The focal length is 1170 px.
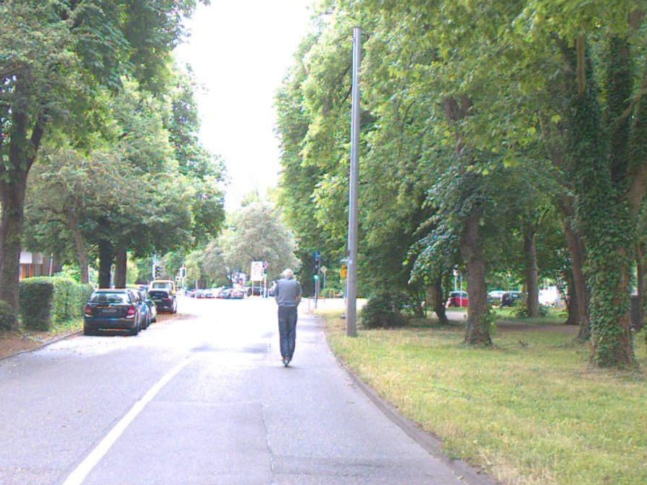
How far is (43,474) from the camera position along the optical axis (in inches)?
372

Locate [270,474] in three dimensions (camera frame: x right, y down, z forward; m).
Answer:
(-0.45, 1.86, 9.76)

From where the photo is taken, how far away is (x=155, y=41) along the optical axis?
3223 centimetres

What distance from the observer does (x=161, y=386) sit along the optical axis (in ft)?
59.6

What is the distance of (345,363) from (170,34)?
11.4 meters

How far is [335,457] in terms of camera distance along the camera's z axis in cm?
1110

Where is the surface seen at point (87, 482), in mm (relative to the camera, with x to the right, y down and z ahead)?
(-1884, 1828, 9185)

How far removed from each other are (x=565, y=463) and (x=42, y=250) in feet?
174

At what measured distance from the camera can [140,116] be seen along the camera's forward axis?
5790 cm

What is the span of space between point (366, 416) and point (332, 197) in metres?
26.8

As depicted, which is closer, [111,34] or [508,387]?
[508,387]

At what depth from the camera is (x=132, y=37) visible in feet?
106

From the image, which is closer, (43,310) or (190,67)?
(43,310)

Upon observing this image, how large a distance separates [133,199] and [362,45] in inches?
597

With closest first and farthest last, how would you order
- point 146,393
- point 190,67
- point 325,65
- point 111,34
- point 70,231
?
point 146,393 → point 111,34 → point 325,65 → point 70,231 → point 190,67

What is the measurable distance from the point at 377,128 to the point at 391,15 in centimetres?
3133

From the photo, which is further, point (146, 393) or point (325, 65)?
point (325, 65)

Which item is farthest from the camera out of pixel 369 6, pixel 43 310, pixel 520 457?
pixel 43 310

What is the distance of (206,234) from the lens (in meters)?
66.6

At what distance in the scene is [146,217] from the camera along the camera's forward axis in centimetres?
5666

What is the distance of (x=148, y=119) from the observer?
60.6 meters

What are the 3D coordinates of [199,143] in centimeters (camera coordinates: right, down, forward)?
(-739, -562, 6955)

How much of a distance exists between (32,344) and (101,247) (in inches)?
1163
